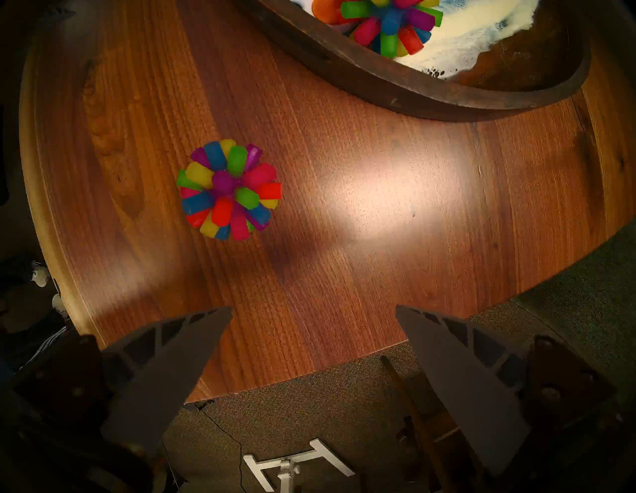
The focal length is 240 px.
Tell me how wide the multicoloured spiky ball at pixel 230,192 is. Answer: 6.6 cm
Distance of the multicoloured spiky ball at pixel 230,192 from the lens? Answer: 15.5 cm
